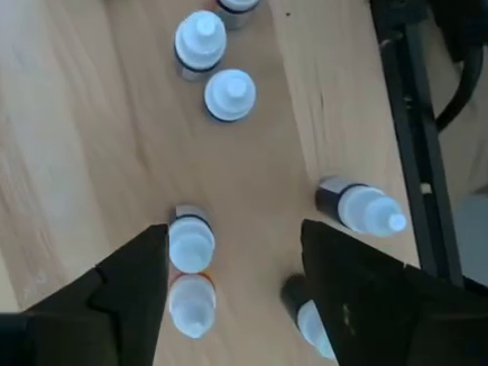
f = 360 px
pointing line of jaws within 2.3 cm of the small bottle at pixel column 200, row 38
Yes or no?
No.
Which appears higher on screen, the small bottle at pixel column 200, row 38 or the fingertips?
The small bottle at pixel column 200, row 38.
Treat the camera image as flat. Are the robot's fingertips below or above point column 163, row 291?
Above.
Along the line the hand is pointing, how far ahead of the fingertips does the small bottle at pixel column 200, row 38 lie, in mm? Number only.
23
